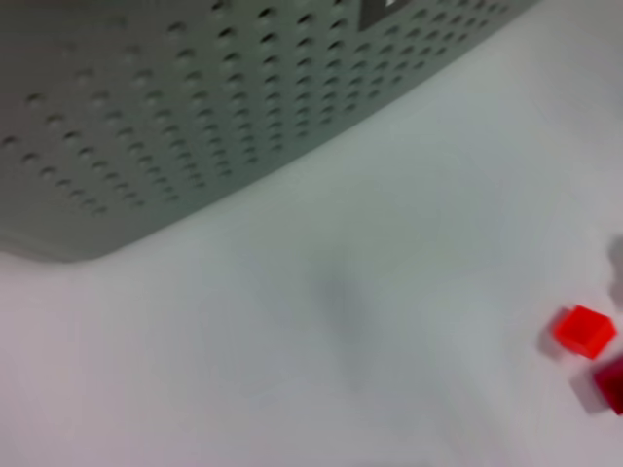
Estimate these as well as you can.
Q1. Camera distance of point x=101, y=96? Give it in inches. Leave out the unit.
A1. 4.8

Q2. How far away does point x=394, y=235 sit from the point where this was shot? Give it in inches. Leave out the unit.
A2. 9.6

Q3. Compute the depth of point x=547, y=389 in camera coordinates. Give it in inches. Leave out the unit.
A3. 9.2

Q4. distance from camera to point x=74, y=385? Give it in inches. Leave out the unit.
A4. 8.9

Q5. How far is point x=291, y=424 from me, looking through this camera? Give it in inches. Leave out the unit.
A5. 9.0

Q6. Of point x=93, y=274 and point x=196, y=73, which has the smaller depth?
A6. point x=196, y=73

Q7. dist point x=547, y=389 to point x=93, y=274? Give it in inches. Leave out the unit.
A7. 7.3

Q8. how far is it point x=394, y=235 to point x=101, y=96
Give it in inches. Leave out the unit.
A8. 5.8

